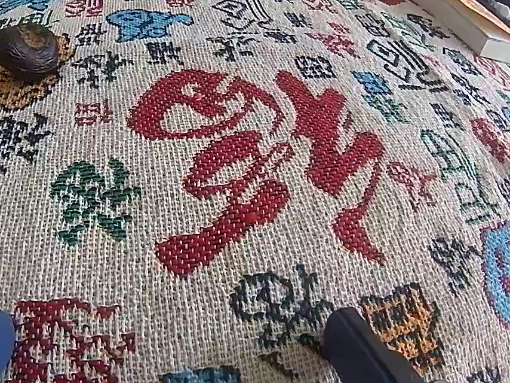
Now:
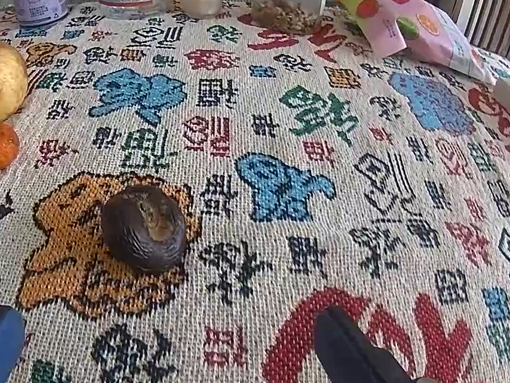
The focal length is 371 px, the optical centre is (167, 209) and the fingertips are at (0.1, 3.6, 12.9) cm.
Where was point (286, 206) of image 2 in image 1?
[147, 32]
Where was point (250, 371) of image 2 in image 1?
[115, 124]
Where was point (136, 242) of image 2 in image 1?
[15, 50]
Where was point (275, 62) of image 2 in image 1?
out of view
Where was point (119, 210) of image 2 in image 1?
[2, 34]
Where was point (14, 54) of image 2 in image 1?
out of view
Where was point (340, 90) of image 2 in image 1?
out of view
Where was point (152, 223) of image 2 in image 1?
[28, 38]
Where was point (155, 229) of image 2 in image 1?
[31, 41]
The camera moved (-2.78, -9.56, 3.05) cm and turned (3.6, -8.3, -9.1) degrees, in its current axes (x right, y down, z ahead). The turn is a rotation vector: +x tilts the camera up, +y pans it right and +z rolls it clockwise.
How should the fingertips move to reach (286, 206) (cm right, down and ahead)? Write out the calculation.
Match in image 1: (147, 32)
Lens distortion: too large to triangulate
Depth by eye ~ 19.3 cm
Right of the camera ~ 6.4 cm
Down from the camera ~ -0.1 cm
Offset = (right, down, depth) - fingertips = (6.4, -0.1, 19.3) - (0.1, 3.6, 12.9) = (6.3, -3.7, 6.4) cm
Between the fingers? no
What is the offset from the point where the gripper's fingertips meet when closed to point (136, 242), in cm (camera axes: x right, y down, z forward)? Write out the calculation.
Match in image 1: (15, 50)
Lens distortion: too large to triangulate
Depth by eye ~ 15.2 cm
Right of the camera = (x - centre x) * depth / focal length = (136 - 167) * 15.2 / 371 = -1.3 cm
Down from the camera = (y - centre y) * depth / focal length = (242 - 209) * 15.2 / 371 = 1.4 cm
Offset = (right, down, depth) - fingertips = (-1.3, 1.4, 15.2) - (0.1, 3.6, 12.9) = (-1.4, -2.2, 2.3) cm
Between the fingers? no
